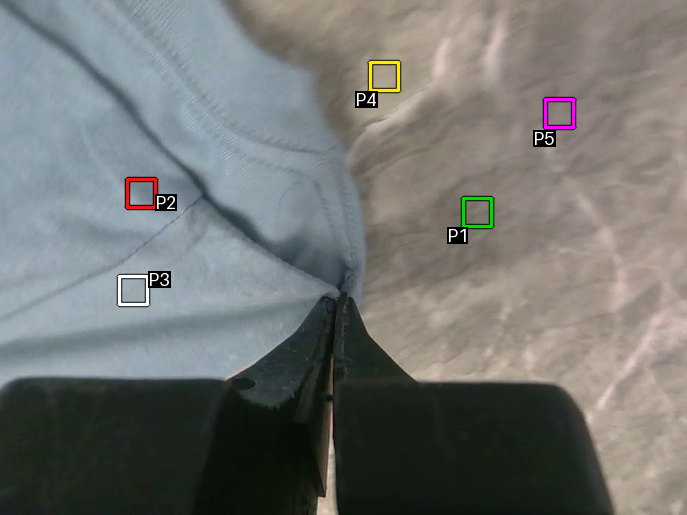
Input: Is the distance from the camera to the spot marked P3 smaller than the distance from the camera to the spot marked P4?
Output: No.
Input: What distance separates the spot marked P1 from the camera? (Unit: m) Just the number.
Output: 0.147
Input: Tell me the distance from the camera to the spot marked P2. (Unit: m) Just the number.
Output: 0.138
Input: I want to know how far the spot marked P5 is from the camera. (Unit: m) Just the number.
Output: 0.134
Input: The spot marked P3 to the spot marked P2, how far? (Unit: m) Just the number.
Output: 0.037
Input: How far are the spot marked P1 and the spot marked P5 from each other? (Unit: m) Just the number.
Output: 0.041
